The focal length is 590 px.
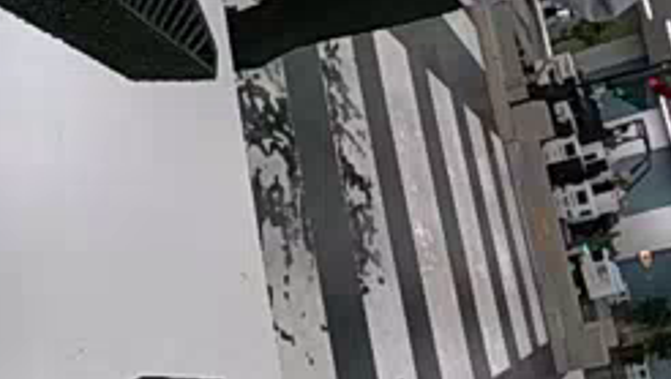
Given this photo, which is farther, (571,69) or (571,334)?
(571,69)

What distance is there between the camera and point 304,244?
219.3 cm

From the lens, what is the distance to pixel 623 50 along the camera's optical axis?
14047mm

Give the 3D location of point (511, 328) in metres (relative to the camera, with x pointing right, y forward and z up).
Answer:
(1.435, 4.628, -1.138)

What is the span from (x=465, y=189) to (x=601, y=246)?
5388 mm

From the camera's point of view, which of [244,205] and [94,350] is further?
[244,205]

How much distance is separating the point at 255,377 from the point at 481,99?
5.808m

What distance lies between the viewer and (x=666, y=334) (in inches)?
497.15

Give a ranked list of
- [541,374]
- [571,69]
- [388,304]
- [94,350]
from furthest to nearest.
[571,69], [541,374], [388,304], [94,350]

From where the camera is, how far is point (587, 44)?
14.508 m

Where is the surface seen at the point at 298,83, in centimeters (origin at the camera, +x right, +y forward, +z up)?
(-13.7, 250.4, 43.0)

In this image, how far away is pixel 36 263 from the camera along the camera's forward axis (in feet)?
1.331

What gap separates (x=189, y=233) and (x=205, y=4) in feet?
0.839

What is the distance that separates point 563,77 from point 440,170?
6007mm

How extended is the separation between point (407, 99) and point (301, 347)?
2169mm

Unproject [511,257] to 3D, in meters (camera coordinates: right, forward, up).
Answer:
(1.645, 5.339, -0.637)

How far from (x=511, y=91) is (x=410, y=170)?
402.7cm

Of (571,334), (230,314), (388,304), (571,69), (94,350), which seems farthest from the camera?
(571,69)

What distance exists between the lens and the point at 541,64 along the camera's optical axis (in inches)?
358.82

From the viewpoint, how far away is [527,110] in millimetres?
6640

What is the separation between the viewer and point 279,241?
2054 mm

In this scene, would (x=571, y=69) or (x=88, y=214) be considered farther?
(x=571, y=69)

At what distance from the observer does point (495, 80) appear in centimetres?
658.4
